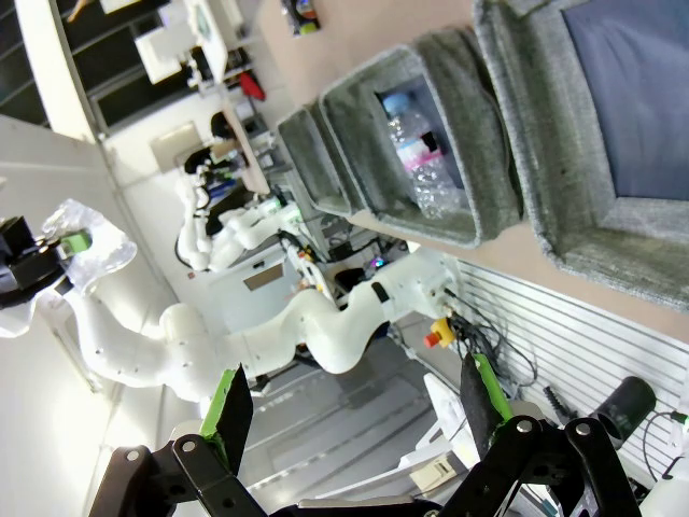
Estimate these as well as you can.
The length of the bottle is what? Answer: 172 millimetres
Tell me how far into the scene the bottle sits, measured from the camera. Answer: 485 millimetres
